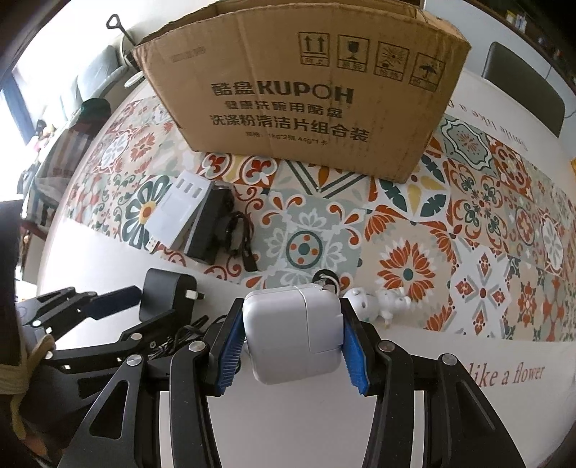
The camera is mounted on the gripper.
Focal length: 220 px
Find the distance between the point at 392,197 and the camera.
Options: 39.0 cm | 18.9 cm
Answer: 18.9 cm
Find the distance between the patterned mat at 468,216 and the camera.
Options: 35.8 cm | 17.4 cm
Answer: 17.4 cm
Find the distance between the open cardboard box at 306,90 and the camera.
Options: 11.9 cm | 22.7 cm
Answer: 11.9 cm
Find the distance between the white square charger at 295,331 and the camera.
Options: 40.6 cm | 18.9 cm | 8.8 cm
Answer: 8.8 cm
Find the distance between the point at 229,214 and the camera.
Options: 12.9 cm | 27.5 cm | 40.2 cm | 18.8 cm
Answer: 18.8 cm
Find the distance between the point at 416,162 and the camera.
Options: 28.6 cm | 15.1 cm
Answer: 15.1 cm
